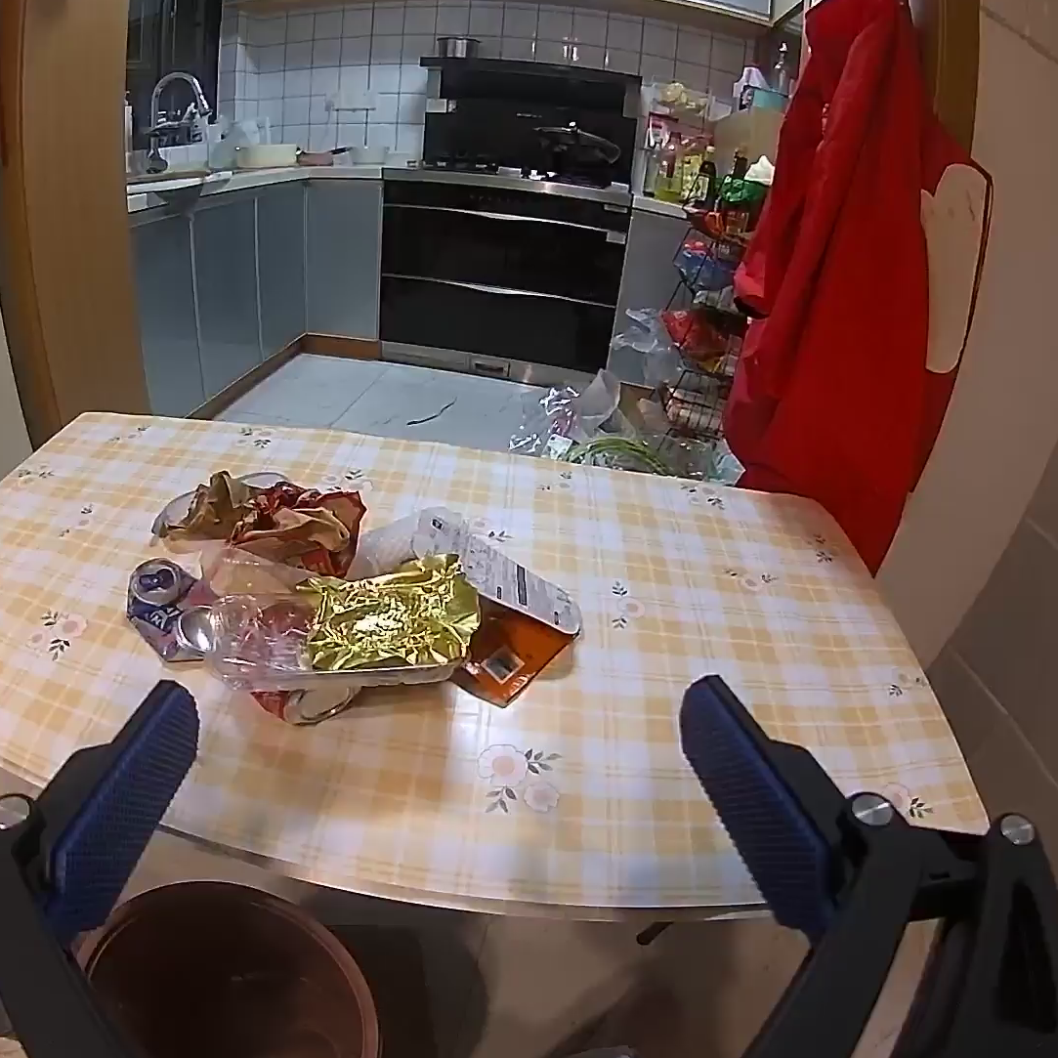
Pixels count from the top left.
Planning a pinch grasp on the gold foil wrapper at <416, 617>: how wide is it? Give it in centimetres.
approx. 12.3 centimetres

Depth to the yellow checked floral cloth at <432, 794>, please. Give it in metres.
approx. 0.407 metres

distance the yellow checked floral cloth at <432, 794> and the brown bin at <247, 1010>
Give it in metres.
approx. 0.401 metres

